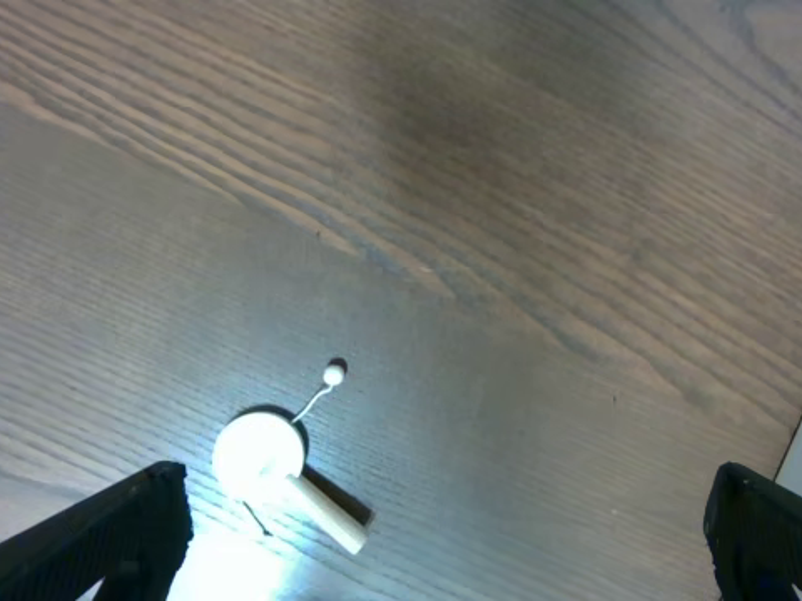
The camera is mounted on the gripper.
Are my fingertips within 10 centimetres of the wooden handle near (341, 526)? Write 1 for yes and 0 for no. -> 0
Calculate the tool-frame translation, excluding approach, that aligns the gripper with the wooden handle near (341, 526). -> left: 5.5 centimetres, then down: 17.7 centimetres
